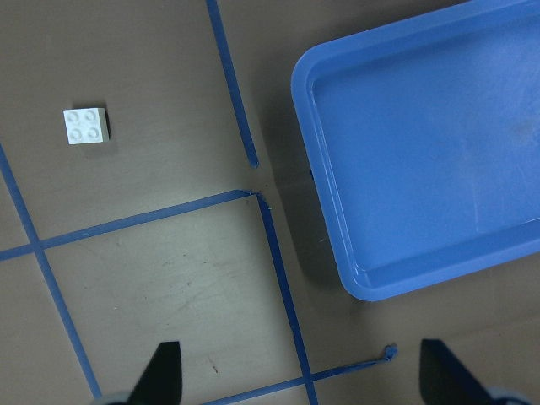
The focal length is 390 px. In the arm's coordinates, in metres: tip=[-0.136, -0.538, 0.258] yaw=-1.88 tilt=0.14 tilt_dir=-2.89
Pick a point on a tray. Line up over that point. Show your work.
Tray: pixel (422, 169)
Where the gripper would land: (265, 203)
Gap right in the picture ≈ 0.169 m
Gap up in the picture ≈ 0.034 m
Picture right, in the arm's axes = (cos(yaw), sin(yaw)) = (cos(-1.88), sin(-1.88)) = (-0.304, -0.953)
Picture up, in the arm's axes = (-sin(yaw), cos(yaw)) = (0.953, -0.304)
Move = gap right * picture right + gap up * picture up = 0.169 * (-0.304, -0.953) + 0.034 * (0.953, -0.304) = (-0.019, -0.171) m
Goal = tip + move = (-0.136, -0.538) + (-0.019, -0.171) = (-0.155, -0.709) m
Length of the move = sqrt((-0.019)^2 + (-0.171)^2) = 0.172 m
Lined up already (within 0.02 m)? 0.172 >= 0.02, so no
